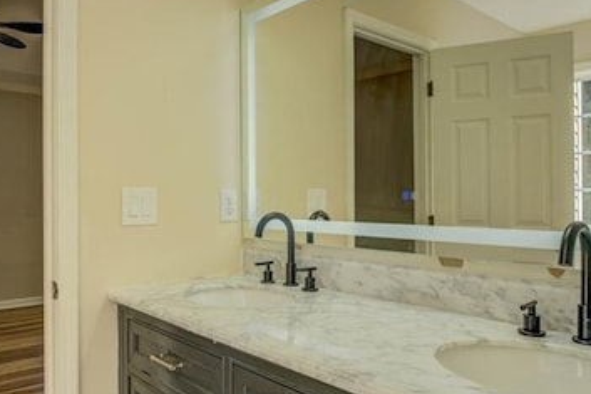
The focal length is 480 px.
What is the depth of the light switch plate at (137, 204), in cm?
169.3
